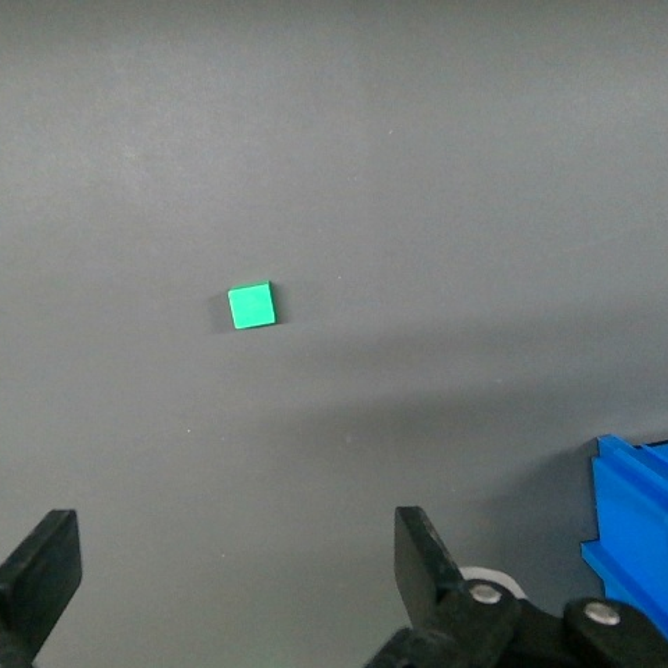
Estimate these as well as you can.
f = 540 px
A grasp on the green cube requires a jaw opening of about 0.036 m.
